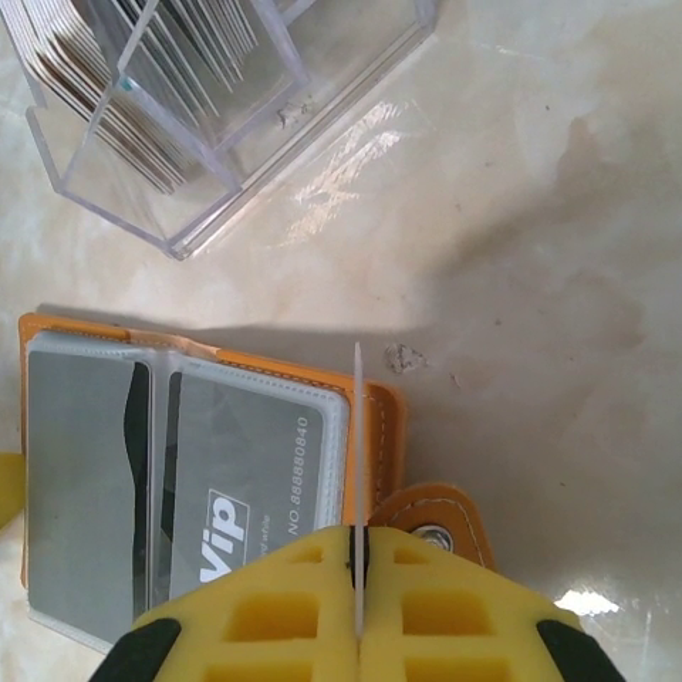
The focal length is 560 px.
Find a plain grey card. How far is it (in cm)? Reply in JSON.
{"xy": [78, 469], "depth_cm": 16.5}
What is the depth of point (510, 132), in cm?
11.4
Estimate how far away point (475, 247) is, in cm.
11.9
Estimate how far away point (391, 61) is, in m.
0.127
